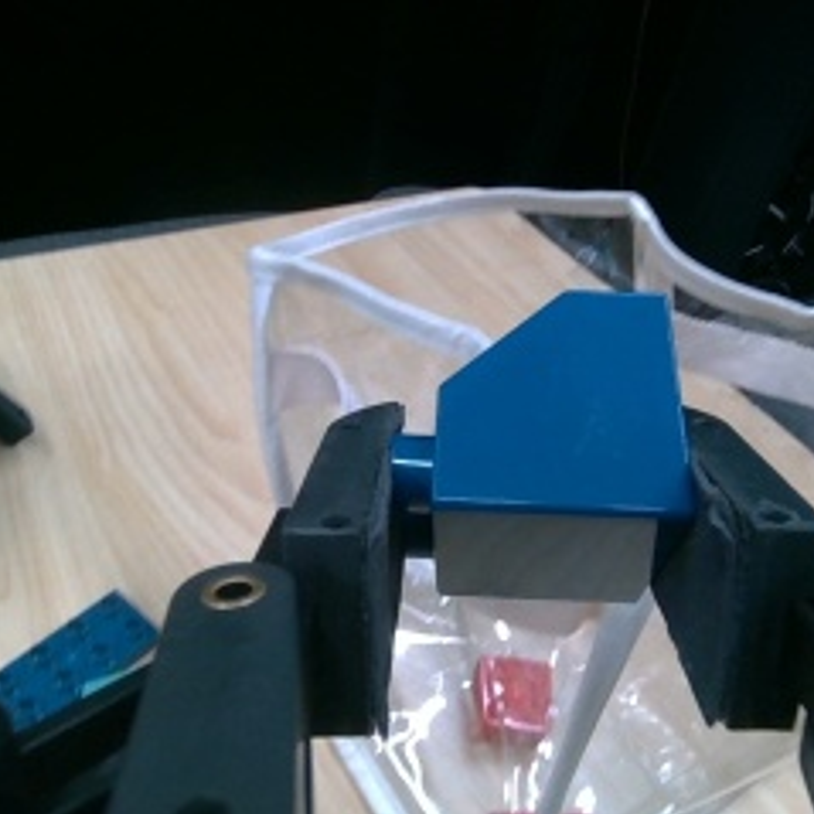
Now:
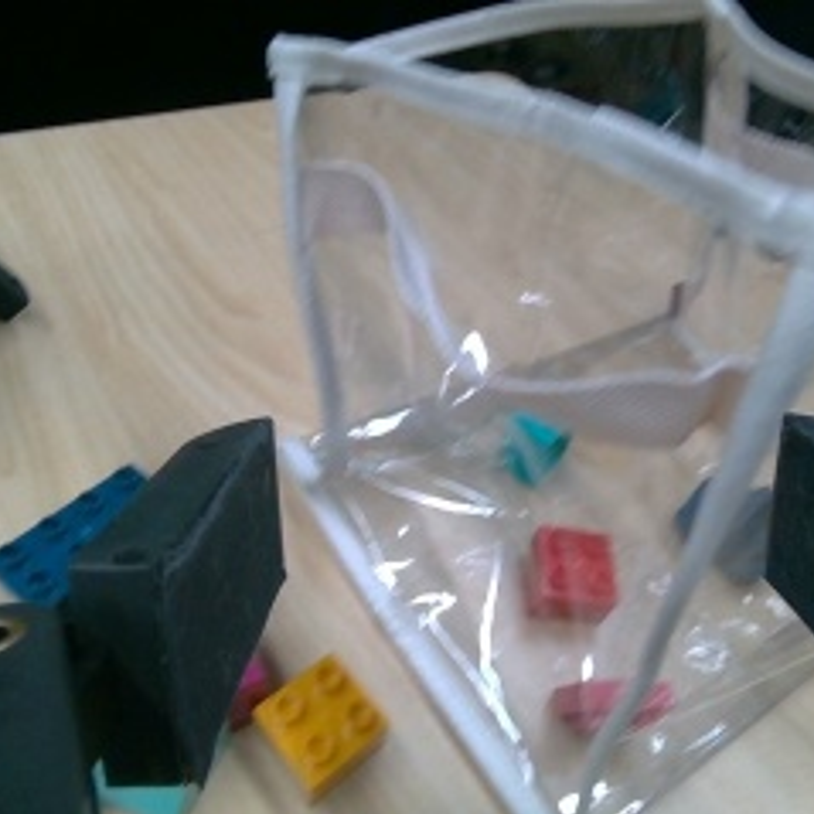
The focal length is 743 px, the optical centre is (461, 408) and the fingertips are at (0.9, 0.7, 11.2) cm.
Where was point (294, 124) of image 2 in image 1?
[265, 318]
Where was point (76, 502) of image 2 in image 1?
[64, 628]
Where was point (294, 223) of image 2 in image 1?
[264, 400]
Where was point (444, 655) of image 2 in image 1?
[395, 778]
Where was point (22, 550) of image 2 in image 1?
[12, 677]
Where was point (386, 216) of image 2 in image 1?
[340, 394]
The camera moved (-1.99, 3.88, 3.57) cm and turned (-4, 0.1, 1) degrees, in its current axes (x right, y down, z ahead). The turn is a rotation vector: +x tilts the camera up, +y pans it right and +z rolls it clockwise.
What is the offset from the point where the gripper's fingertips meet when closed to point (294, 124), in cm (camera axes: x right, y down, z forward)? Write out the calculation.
Same point in image 1: (265, 318)
Lens distortion: small
Without the rotation = (265, 318) rotated by (4, -0.1, -1) degrees = (259, 268)
Shift in y = 268 - 124 = 144 px
Pixels from centre = 268 - 408 = -140 px
Depth = (focal length × move down - pixels from centre × move ahead) / shift = (743 × 3.88 - (-140) × 3.57) / 144 = (2882.84 - (-499.8)) / 144 = 3382.64 / 144 = 23.5 cm
Right of the camera = (x - centre x) × depth / focal length = (294 - 461) × 23.5 / 743 = -5.3 cm
Down from the camera = (y - centre y) × depth / focal length = (124 - 408) × 23.5 / 743 = -9.0 cm
Offset = (right, down, depth) - fingertips = (-5.3, -9.0, 23.5) - (0.9, 0.7, 11.2) = (-6.2, -9.7, 12.3) cm
If I closed now, would that point be between the fingertips? no
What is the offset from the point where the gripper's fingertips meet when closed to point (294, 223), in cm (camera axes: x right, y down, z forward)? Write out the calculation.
Same point in image 1: (264, 400)
Lens distortion: small
Without the rotation = (264, 400) rotated by (4, -0.1, -1) degrees = (261, 351)
Shift in y = 351 - 223 = 128 px
Pixels from centre = 351 - 408 = -57 px
Depth = (focal length × move down - pixels from centre × move ahead) / shift = (743 × 3.88 - (-57) × 3.57) / 128 = (2882.84 - (-203.49)) / 128 = 3086.33 / 128 = 24.1 cm
Right of the camera = (x - centre x) × depth / focal length = (294 - 461) × 24.1 / 743 = -5.4 cm
Down from the camera = (y - centre y) × depth / focal length = (223 - 408) × 24.1 / 743 = -6.0 cm
Offset = (right, down, depth) - fingertips = (-5.4, -6.0, 24.1) - (0.9, 0.7, 11.2) = (-6.3, -6.7, 12.9) cm
If I closed now, would that point be between the fingertips? no
